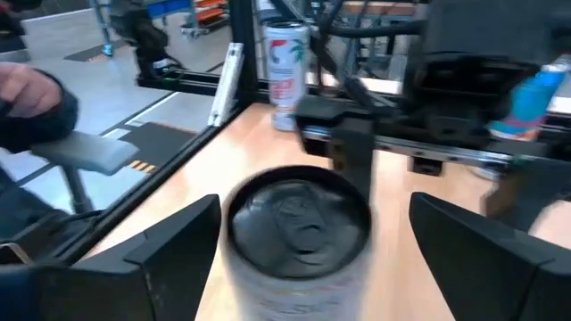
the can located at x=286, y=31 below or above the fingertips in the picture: Above
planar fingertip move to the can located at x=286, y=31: Left: 0.8 cm, then up: 7.9 cm
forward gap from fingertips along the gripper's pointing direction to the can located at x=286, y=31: 31.0 cm
